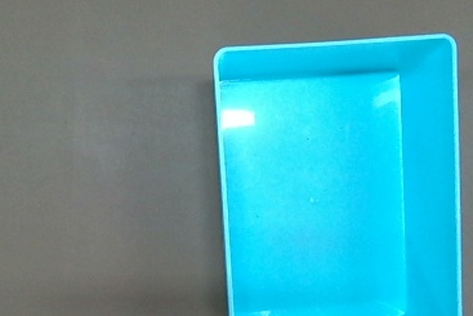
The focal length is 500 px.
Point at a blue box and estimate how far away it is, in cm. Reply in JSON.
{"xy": [338, 130], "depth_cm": 59.3}
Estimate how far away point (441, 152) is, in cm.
52.1
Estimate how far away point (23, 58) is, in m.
0.577
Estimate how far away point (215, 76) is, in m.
0.487
